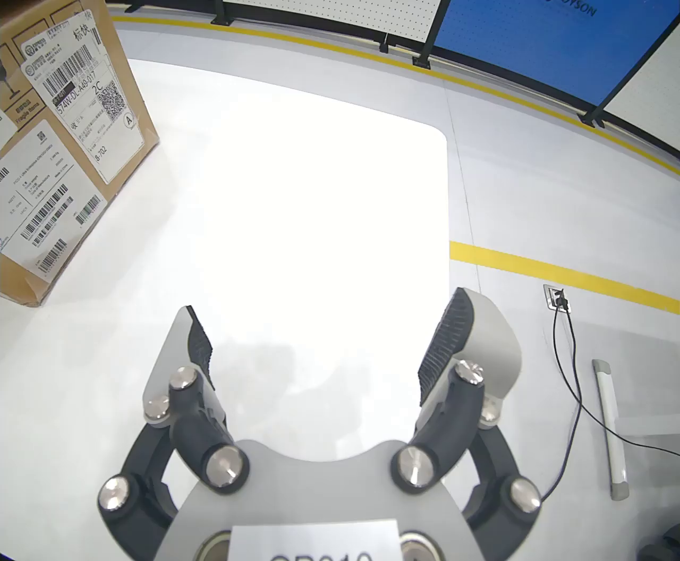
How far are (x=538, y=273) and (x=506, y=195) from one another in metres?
0.471

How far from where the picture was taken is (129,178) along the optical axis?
28.0 cm

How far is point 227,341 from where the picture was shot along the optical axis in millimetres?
223

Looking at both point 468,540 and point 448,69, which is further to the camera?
point 448,69

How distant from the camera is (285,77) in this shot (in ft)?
5.015

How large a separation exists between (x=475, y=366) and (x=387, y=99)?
6.386 ft

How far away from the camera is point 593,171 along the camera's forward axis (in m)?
1.598

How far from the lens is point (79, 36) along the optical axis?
17.0cm

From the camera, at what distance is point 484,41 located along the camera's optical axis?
1.621 metres

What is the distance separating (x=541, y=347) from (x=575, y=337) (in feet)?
0.668

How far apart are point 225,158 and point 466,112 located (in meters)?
1.952

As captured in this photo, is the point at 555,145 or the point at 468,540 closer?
the point at 468,540

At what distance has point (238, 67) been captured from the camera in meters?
1.505

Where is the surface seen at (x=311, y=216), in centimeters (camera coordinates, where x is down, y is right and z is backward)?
(-7.6, -2.5, -29.0)

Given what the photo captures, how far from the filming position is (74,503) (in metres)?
0.163

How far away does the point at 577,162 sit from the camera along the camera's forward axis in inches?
63.21

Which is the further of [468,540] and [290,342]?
[290,342]

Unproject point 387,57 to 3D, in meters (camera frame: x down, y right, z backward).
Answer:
(-1.708, 0.418, -1.787)

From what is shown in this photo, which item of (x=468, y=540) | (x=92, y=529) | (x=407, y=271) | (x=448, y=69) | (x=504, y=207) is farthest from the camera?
(x=448, y=69)

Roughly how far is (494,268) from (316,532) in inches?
50.38

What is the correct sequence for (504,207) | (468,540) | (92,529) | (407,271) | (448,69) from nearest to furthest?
(468,540) < (92,529) < (407,271) < (504,207) < (448,69)

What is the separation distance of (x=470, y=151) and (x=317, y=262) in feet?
5.348

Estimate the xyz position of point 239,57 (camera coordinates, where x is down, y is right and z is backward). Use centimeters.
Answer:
(-148.5, -60.4, -155.2)
